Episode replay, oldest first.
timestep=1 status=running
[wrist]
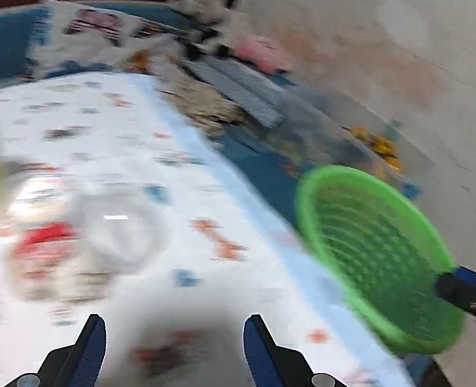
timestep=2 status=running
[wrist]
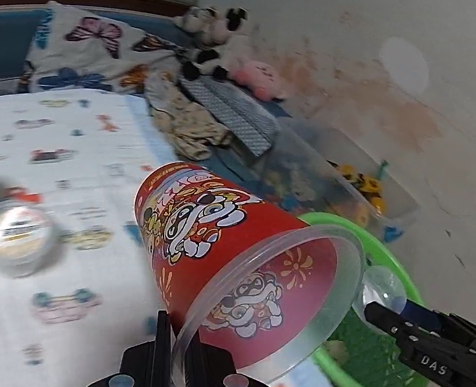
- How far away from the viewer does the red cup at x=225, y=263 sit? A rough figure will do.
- Roughly 96 millimetres.
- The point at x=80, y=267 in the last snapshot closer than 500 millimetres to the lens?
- Yep.
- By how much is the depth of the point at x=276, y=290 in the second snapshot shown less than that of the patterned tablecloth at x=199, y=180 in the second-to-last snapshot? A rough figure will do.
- 186 millimetres.
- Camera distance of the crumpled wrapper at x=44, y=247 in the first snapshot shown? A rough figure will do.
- Roughly 154 millimetres.
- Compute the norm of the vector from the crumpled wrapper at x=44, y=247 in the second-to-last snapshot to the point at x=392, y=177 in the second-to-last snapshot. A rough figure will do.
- Roughly 754 millimetres.
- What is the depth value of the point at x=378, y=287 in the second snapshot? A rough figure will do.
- Roughly 266 millimetres.
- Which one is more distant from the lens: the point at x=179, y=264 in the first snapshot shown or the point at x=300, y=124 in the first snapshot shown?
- The point at x=300, y=124 in the first snapshot shown.
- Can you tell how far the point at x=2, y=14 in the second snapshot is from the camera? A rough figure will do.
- Roughly 763 millimetres.
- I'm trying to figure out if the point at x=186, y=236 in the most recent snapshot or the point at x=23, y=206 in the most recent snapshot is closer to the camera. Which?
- The point at x=186, y=236 in the most recent snapshot.
